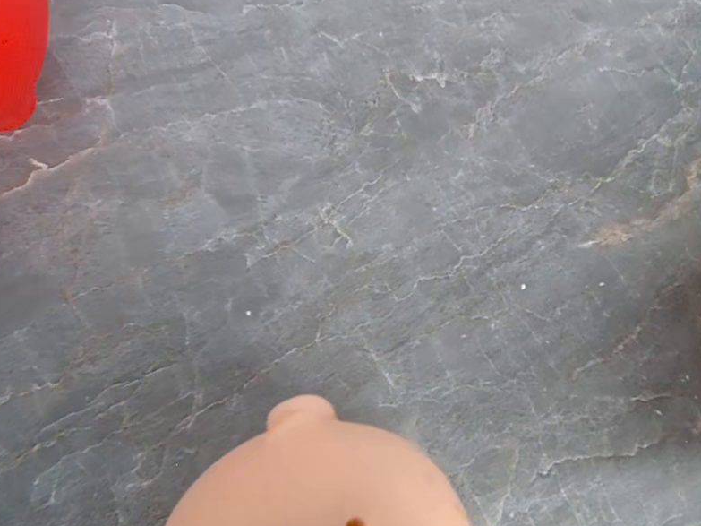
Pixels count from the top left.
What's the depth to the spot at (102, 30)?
0.299 metres
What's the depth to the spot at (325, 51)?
0.327 metres
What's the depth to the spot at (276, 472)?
0.154 metres
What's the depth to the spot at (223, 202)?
0.279 metres
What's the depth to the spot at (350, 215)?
0.292 metres
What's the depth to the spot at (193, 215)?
0.273 metres
